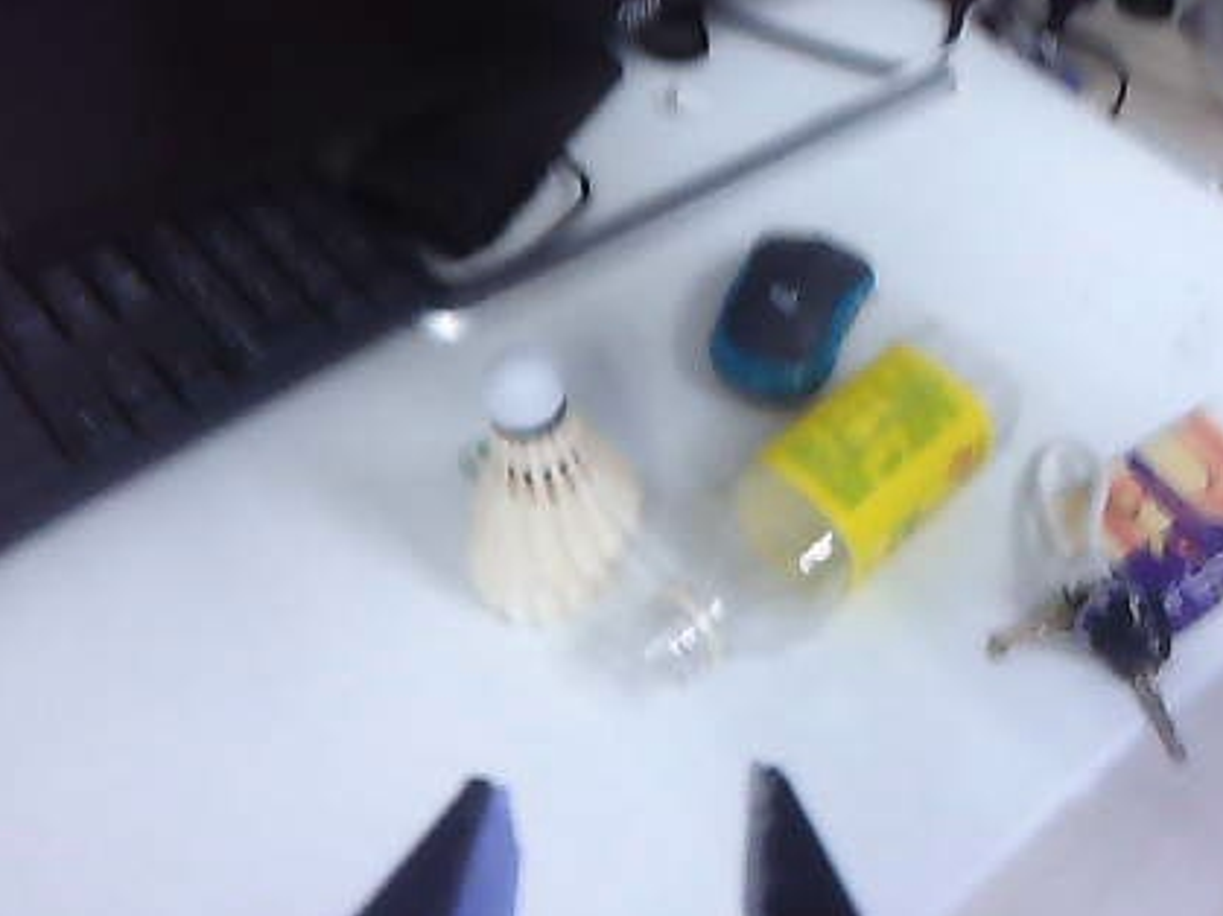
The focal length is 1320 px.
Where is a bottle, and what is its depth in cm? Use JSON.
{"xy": [859, 474], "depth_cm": 47.5}
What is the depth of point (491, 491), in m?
0.462
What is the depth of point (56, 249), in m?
0.485
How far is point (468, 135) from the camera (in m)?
0.617
